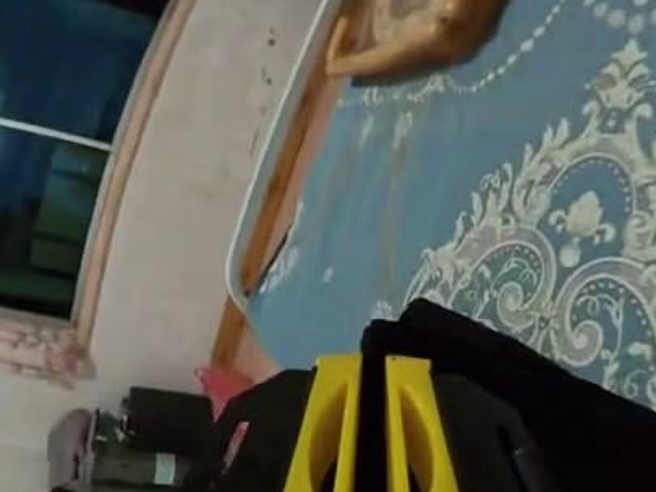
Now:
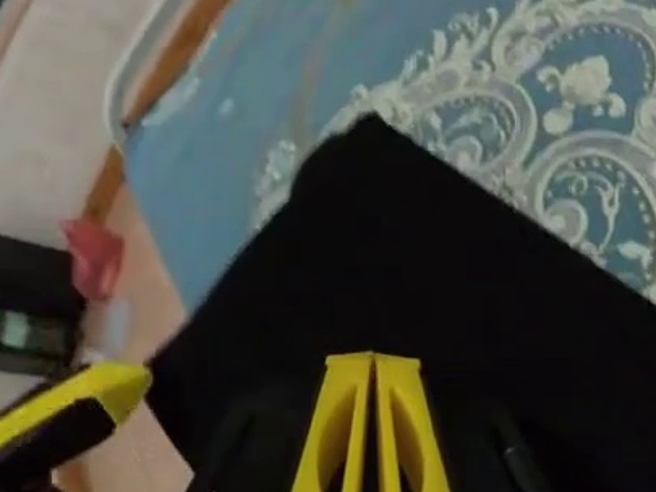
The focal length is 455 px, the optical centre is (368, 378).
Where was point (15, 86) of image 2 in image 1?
[131, 255]
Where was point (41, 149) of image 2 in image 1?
[165, 308]
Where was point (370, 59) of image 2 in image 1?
[430, 222]
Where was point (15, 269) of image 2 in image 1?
[158, 416]
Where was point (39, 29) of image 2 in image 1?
[143, 203]
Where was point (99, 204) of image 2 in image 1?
[225, 350]
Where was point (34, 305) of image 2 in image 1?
[181, 445]
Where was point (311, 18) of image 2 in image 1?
[377, 190]
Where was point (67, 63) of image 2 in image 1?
[174, 229]
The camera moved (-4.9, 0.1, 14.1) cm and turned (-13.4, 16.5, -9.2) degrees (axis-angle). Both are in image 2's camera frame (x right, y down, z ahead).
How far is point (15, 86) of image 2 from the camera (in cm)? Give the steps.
Match in image 1: (131, 255)
Lens distortion: too large to triangulate
Estimated depth ≈ 245.1 cm
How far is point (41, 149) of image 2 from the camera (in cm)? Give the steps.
Match in image 1: (165, 308)
Lens distortion: too large to triangulate
Estimated depth ≈ 291.7 cm
